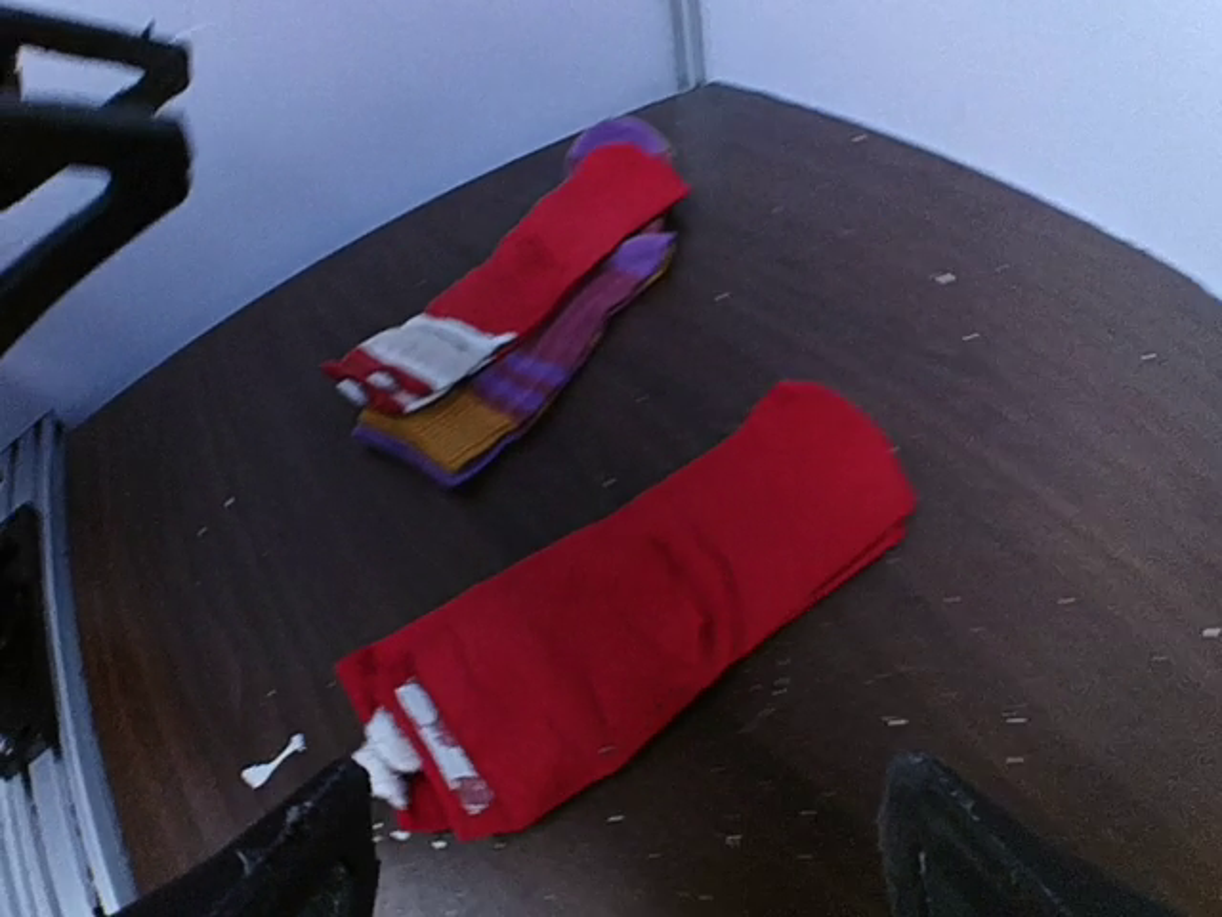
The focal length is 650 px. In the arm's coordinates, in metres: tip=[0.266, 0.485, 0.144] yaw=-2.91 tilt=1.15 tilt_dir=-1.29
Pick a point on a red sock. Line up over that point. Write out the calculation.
Red sock: at (554, 667)
Spot straight below the gripper: (673, 870)
Error right in the image ≈ -0.038 m
Error up in the image ≈ 0.071 m
Image right, in the arm's axes = (cos(yaw), sin(yaw)) = (cos(-2.91), sin(-2.91)) = (-0.973, -0.230)
Image up, in the arm's axes = (-sin(yaw), cos(yaw)) = (0.230, -0.973)
Move = error right * image right + error up * image up = -0.038 * (-0.973, -0.230) + 0.071 * (0.230, -0.973) = (0.053, -0.060) m
Goal = tip + move = (0.266, 0.485) + (0.053, -0.060) = (0.319, 0.425) m
Distance to move = sqrt(0.053^2 + (-0.060)^2) = 0.080 m
Already lined up (within 0.02 m)? 0.080 >= 0.02, so no
